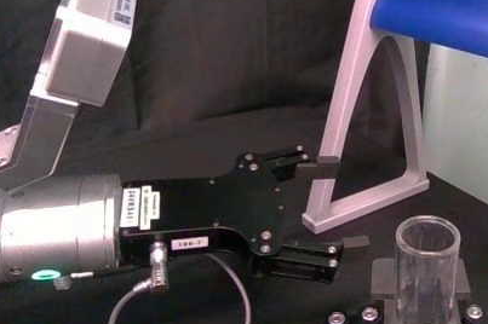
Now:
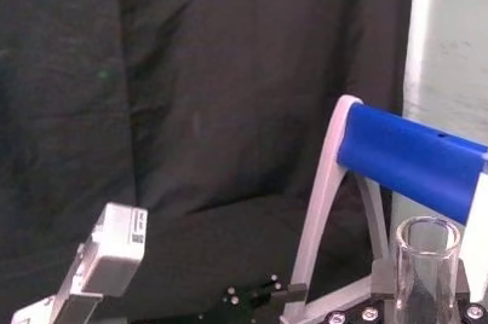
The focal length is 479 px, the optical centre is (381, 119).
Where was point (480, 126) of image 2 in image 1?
out of view
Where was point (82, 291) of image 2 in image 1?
[48, 93]
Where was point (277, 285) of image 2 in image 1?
[304, 156]
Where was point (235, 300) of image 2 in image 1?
[254, 167]
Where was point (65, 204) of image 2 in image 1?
hidden
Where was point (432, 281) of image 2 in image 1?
moved
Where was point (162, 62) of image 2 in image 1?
out of view
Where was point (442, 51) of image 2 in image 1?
out of view
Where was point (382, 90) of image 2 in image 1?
out of view
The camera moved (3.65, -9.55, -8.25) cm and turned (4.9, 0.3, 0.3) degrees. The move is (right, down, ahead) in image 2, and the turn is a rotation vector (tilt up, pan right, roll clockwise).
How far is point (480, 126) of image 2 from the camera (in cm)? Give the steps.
Same point in image 1: out of view, so can't triangulate
Estimated depth ≈ 91.3 cm
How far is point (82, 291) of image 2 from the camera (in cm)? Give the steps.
Same point in image 1: (48, 93)
Lens distortion: too large to triangulate
Estimated depth ≈ 28.0 cm
